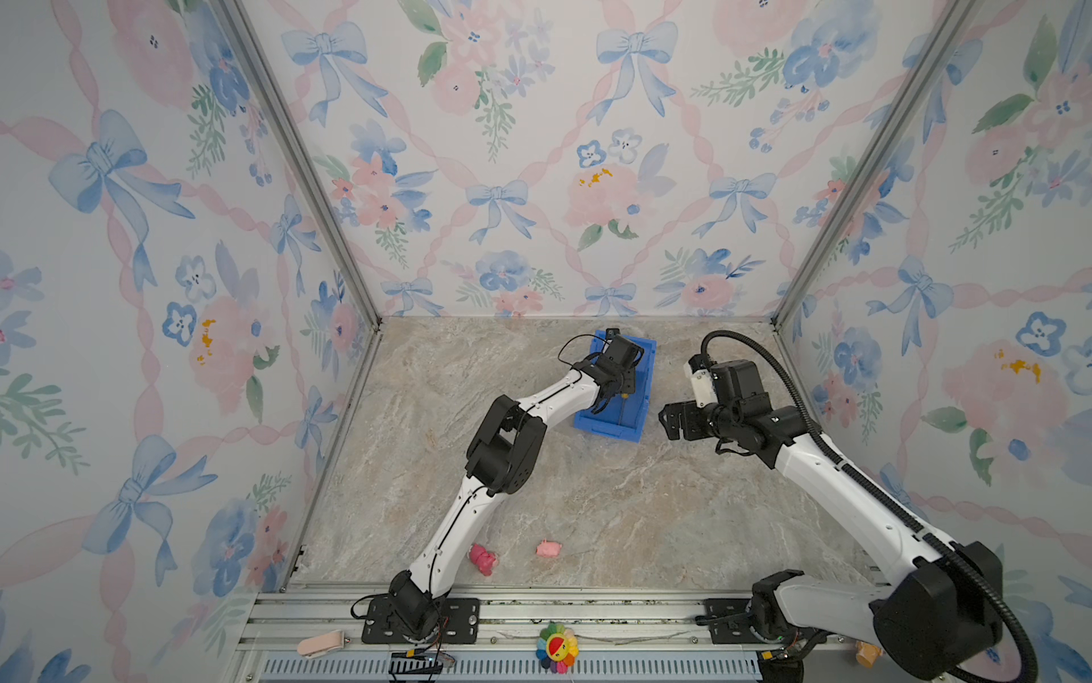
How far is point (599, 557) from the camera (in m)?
0.830
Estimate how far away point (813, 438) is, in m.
0.532
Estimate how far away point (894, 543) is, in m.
0.434
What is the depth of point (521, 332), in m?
1.200
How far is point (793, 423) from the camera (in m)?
0.568
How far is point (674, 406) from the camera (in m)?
0.752
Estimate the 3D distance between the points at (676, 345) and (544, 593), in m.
0.701
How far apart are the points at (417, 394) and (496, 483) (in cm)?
51.8
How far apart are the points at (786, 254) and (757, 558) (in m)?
0.736
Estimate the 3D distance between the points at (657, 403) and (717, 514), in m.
0.285
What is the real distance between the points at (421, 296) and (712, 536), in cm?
94.4
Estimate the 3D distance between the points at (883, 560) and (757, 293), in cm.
88.2
